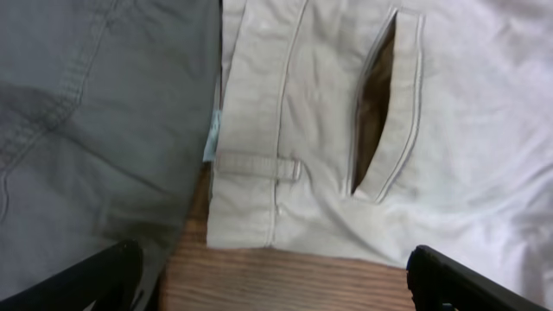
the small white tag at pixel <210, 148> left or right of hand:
Left.
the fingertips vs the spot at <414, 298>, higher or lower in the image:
Higher.
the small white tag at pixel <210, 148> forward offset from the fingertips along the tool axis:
10.5 centimeters.
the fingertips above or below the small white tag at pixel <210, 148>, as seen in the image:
Below.
